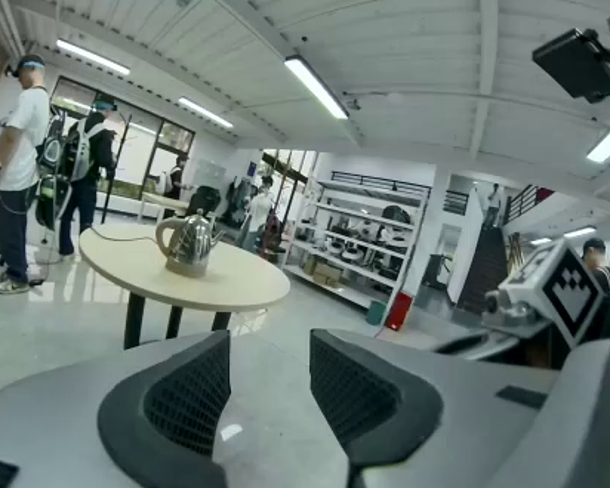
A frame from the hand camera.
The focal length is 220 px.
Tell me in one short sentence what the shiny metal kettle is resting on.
The kettle is on the round, light-coloured table.
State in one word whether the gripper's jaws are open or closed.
Open
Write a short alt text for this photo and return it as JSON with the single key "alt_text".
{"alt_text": "Wrist-camera view past two black gripper fingers toward a metal kettle on a round table, with people and shelves in a bright workshop behind."}
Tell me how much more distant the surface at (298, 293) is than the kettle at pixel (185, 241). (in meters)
roughly 2.67 meters
